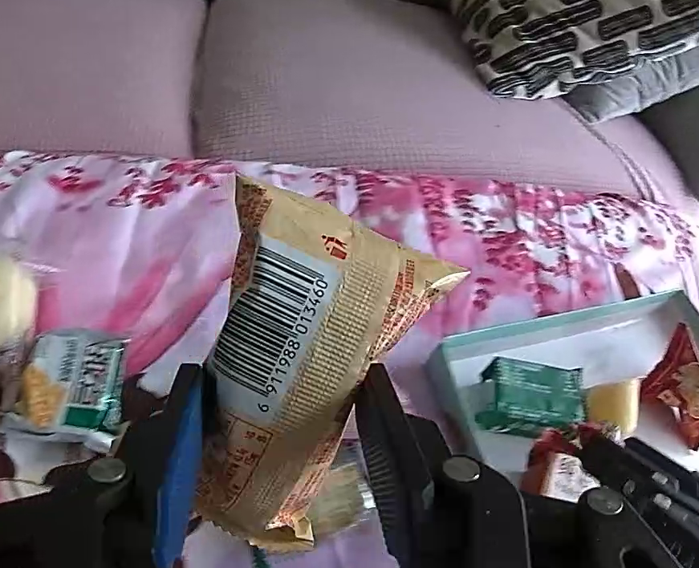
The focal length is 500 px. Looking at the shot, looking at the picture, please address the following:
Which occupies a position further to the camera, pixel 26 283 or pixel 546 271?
pixel 546 271

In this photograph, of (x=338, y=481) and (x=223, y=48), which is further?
(x=223, y=48)

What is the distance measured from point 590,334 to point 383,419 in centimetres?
33.3

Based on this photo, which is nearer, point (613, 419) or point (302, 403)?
point (302, 403)

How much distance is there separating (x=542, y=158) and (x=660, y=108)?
376 millimetres

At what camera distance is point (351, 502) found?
231mm

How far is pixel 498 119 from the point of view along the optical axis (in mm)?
560

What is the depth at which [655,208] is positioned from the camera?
1.819 ft

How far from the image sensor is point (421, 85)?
0.567m

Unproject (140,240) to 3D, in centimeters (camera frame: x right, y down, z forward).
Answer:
(-14.4, -3.0, 32.0)

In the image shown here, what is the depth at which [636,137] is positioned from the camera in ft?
2.177

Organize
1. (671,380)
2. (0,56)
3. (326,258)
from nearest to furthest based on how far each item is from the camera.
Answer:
1. (326,258)
2. (671,380)
3. (0,56)

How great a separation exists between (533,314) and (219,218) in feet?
0.827

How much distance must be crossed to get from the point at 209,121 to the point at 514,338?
37.2cm

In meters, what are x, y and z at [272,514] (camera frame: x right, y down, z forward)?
(-0.019, 0.062, 0.122)

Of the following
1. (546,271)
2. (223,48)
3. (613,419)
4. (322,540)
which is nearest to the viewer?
(322,540)

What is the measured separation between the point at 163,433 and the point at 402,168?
0.412m

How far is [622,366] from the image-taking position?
35.7cm

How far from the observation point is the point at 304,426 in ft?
0.378

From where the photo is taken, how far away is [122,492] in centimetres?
7.0

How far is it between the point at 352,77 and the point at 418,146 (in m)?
0.136

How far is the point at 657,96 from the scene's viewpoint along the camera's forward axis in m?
0.643

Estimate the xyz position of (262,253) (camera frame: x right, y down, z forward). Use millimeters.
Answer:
(-19, -7, 108)
